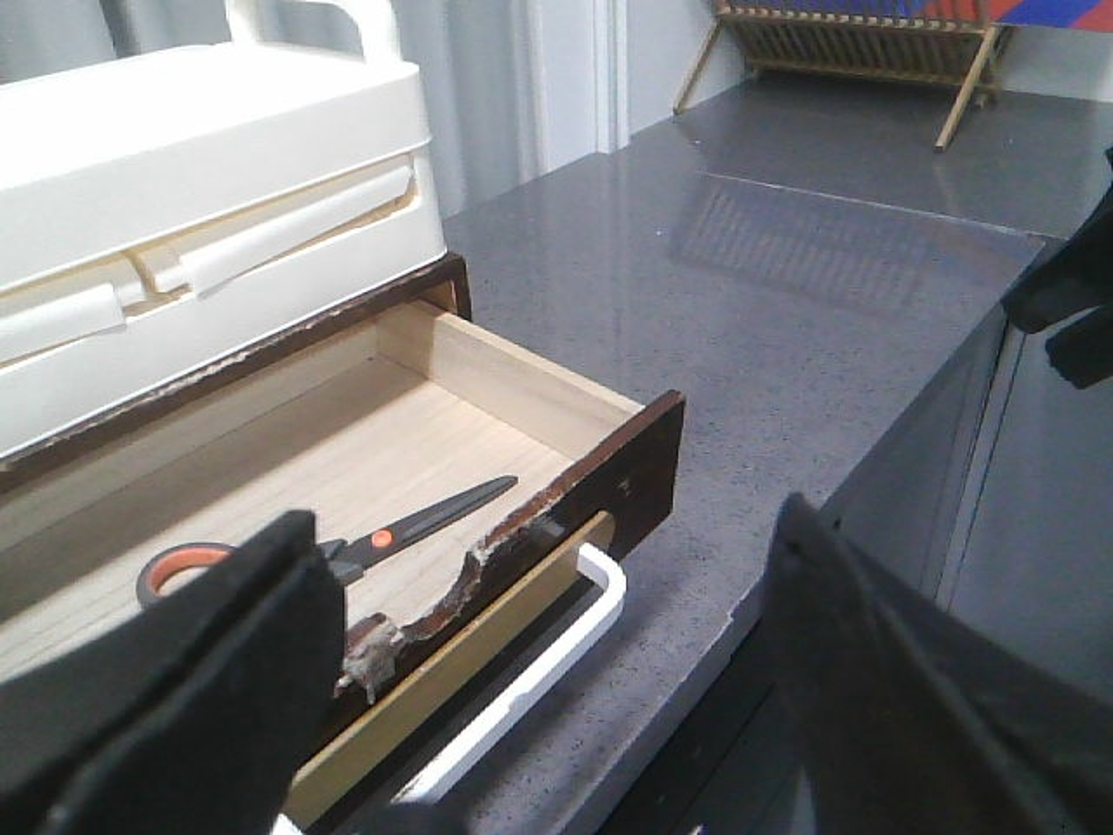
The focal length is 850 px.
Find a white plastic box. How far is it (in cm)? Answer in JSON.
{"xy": [202, 195], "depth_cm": 37.2}
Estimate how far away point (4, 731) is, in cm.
6.4
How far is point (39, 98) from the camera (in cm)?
45.1
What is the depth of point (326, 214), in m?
0.421
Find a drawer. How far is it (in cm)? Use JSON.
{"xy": [369, 413], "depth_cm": 51.2}
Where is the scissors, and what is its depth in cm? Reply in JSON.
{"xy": [350, 561], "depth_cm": 41.0}
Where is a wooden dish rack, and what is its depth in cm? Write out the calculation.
Location: (945, 42)
Edges: (706, 38), (995, 80)
Apparent span = √((995 - 706)² + (80 - 38)²) = 292 px
Actual span ≈ 45.2 cm
Depth = focal length · actual span / apparent span = 850 · 45.2 / 292 = 131.6 cm
